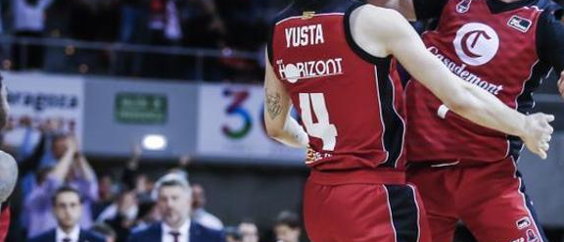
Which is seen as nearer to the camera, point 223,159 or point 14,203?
point 14,203

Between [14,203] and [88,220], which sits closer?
[14,203]

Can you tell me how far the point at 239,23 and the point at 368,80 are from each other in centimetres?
1676

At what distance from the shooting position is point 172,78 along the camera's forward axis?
22.2m

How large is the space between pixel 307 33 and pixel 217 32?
1602 centimetres

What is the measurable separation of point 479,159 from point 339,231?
0.92 meters

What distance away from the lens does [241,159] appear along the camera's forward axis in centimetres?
2204

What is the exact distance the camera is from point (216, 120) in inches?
861

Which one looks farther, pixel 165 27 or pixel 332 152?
pixel 165 27

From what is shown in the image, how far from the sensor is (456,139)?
7.58 meters

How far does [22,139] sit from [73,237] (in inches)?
282

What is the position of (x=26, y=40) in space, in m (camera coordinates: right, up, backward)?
(-3.16, 1.00, -20.46)

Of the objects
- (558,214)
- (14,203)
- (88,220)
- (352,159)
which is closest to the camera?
(352,159)

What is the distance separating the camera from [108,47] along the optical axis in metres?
21.3

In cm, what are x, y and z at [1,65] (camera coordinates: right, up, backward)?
(-350, 70, -2062)

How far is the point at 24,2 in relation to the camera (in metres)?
21.3

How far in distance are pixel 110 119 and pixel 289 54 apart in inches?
581

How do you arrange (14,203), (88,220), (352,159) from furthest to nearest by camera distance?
(88,220)
(14,203)
(352,159)

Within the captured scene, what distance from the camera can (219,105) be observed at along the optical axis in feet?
71.8

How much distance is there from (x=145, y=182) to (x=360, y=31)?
455 inches

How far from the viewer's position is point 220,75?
73.5 feet

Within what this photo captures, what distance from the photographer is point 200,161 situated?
866 inches

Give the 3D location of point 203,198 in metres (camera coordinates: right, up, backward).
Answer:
(-0.92, -0.90, -19.16)
